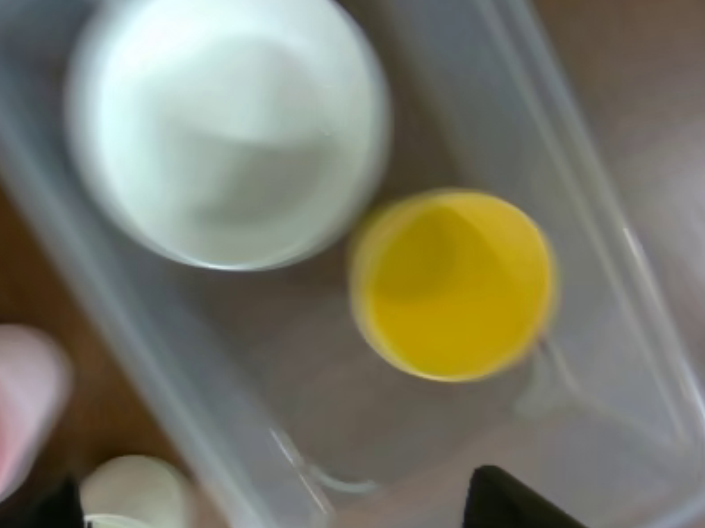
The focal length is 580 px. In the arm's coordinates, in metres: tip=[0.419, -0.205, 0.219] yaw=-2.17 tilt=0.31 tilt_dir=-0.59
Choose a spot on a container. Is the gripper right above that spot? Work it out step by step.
Container: at (334, 446)
Going straight down, the gripper lands at: (283, 298)
Gap right in the image: about 0.030 m
Gap up in the image: about -0.087 m
Image right, in the arm's axes = (cos(yaw), sin(yaw)) = (cos(-2.17), sin(-2.17)) = (-0.564, -0.826)
Image up, in the arm's axes = (-sin(yaw), cos(yaw)) = (0.826, -0.564)
Move = gap right * image right + gap up * image up = 0.030 * (-0.564, -0.826) + (-0.087) * (0.826, -0.564) = (-0.089, 0.024) m
Target = tip + move = (0.419, -0.205) + (-0.089, 0.024) = (0.330, -0.181) m
Distance to move = sqrt((-0.089)^2 + 0.024^2) = 0.092 m
Lined up (within 0.02 m)? 0.092 >= 0.02, so no
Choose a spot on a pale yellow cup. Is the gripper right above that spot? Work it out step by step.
Pale yellow cup: at (452, 257)
Going straight down, the gripper lands at: (283, 298)
Gap right in the image: about 0.063 m
Gap up in the image: about 0.031 m
Image right, in the arm's axes = (cos(yaw), sin(yaw)) = (cos(-2.17), sin(-2.17)) = (-0.564, -0.826)
Image up, in the arm's axes = (-sin(yaw), cos(yaw)) = (0.826, -0.564)
Move = gap right * image right + gap up * image up = 0.063 * (-0.564, -0.826) + 0.031 * (0.826, -0.564) = (-0.010, -0.070) m
Target = tip + move = (0.419, -0.205) + (-0.010, -0.070) = (0.409, -0.275) m
Distance to move = sqrt((-0.010)^2 + (-0.070)^2) = 0.071 m
Lined up (within 0.02 m)? 0.071 >= 0.02, so no
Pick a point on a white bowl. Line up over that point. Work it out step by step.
White bowl: at (231, 111)
Going straight down, the gripper lands at: (283, 298)
Gap right in the image: about -0.025 m
Gap up in the image: about 0.092 m
Image right, in the arm's axes = (cos(yaw), sin(yaw)) = (cos(-2.17), sin(-2.17)) = (-0.564, -0.826)
Image up, in the arm's axes = (-sin(yaw), cos(yaw)) = (0.826, -0.564)
Move = gap right * image right + gap up * image up = -0.025 * (-0.564, -0.826) + 0.092 * (0.826, -0.564) = (0.090, -0.031) m
Target = tip + move = (0.419, -0.205) + (0.090, -0.031) = (0.509, -0.236) m
Distance to move = sqrt(0.090^2 + (-0.031)^2) = 0.095 m
Lined up before the move (within 0.02 m)? 0.095 >= 0.02, so no
